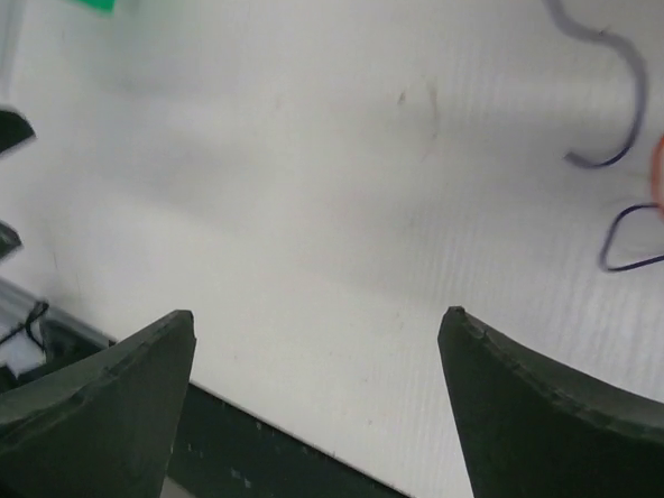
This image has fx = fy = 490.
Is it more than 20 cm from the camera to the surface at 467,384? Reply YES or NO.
NO
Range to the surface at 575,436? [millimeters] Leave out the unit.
71
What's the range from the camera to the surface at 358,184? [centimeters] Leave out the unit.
26.3
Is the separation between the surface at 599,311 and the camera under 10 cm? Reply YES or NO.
NO
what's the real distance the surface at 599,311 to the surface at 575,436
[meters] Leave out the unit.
0.160
